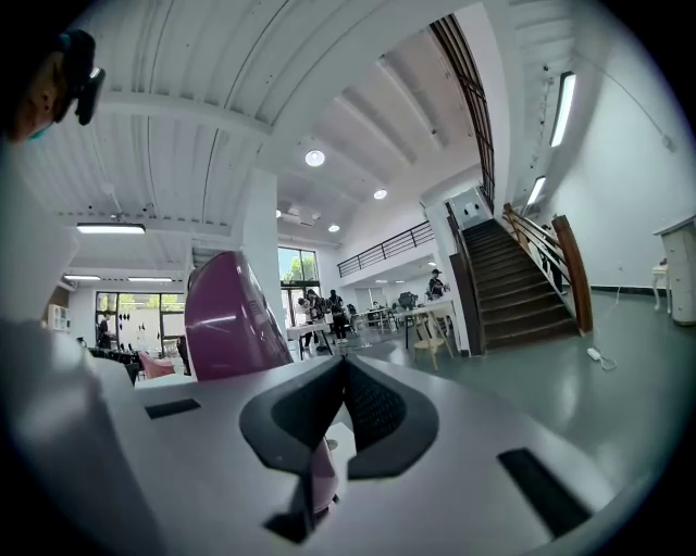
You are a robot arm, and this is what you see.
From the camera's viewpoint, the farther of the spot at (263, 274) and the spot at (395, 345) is the spot at (395, 345).
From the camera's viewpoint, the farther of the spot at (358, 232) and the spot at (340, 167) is the spot at (358, 232).
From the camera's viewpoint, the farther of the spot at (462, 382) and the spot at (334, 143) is the spot at (334, 143).
